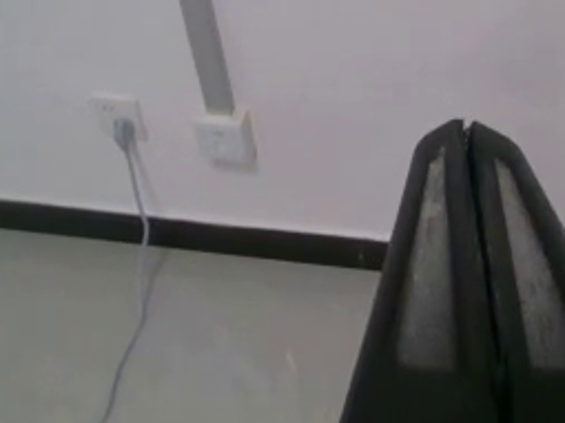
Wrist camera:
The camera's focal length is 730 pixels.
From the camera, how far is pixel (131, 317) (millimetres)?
1120 mm

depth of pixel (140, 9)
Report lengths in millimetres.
877 mm

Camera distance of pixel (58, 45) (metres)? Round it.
0.95 m

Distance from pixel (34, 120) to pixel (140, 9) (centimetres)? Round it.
28 cm

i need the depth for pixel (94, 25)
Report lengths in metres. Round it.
0.91 m

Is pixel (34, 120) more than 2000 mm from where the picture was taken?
no

